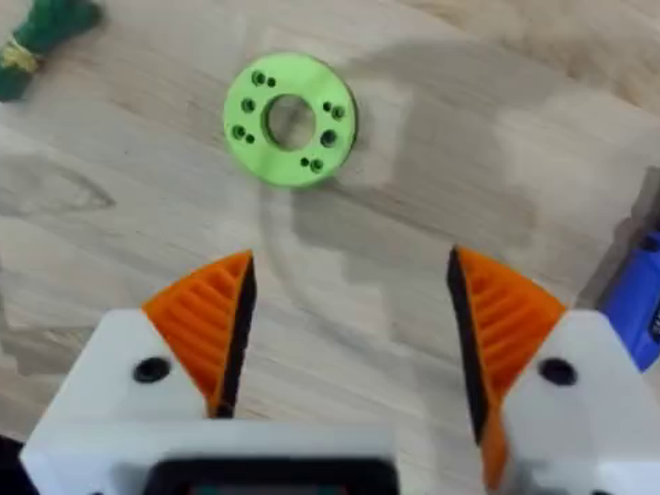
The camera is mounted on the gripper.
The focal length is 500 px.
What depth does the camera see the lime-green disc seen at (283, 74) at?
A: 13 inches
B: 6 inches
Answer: A
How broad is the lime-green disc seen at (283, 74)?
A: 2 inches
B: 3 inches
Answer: B
